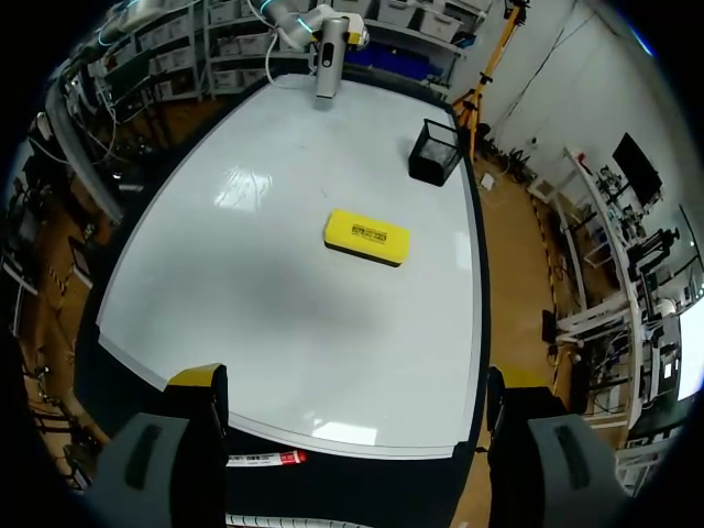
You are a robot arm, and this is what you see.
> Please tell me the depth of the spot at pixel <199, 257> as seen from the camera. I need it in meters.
0.266
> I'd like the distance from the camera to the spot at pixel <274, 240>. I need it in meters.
0.299
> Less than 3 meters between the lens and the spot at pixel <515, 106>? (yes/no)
yes
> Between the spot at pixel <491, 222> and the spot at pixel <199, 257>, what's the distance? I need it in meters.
1.850
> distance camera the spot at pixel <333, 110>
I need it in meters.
0.467
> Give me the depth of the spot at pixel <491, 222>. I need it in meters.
1.575
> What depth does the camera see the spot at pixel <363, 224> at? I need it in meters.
0.302
